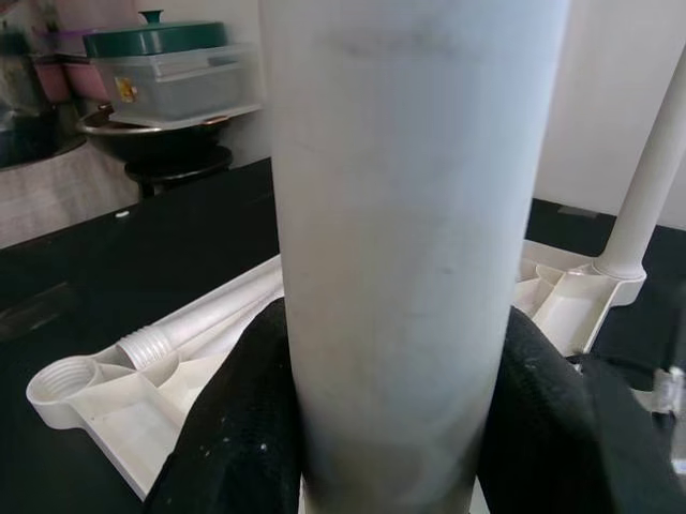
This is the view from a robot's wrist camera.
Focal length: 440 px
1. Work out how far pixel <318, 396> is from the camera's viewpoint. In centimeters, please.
6.2
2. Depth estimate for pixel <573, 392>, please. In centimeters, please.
5.9
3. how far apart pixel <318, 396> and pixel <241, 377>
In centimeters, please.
1.2
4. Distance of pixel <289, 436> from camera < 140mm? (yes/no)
Yes.
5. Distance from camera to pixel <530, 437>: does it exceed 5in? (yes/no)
No.
